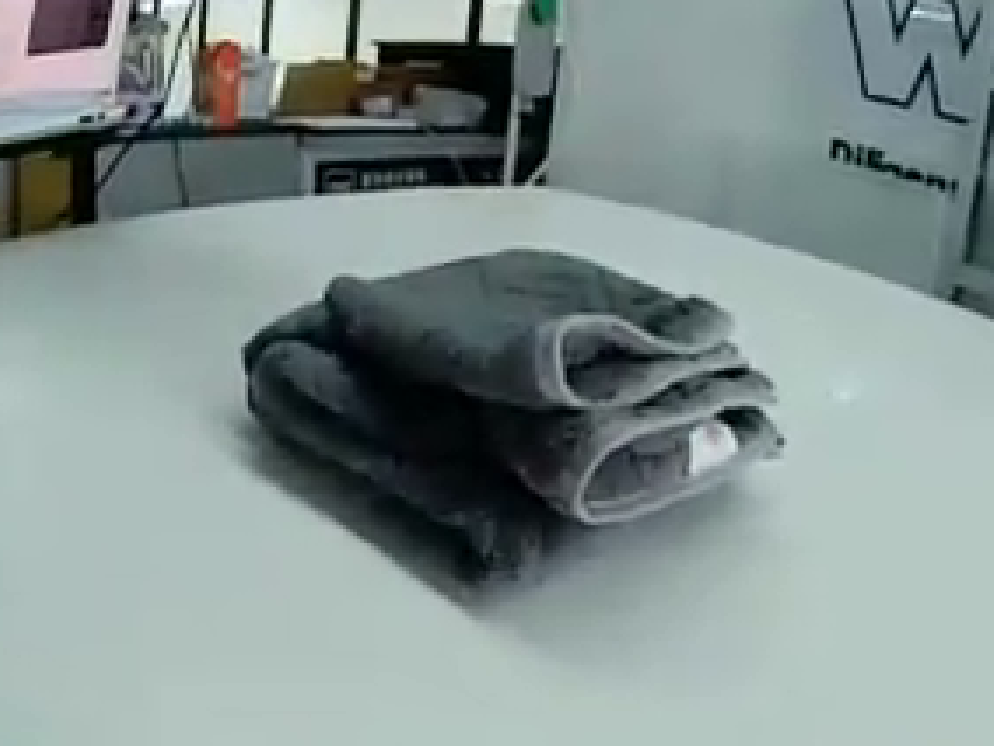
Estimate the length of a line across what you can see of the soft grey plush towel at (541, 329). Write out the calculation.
True size: about 16.6 cm
Endpoints: (337, 329), (729, 329)
Size in the image = 729 - 337 = 392 px
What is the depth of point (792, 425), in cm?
39.9
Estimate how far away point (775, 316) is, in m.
0.616
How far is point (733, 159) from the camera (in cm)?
237.8
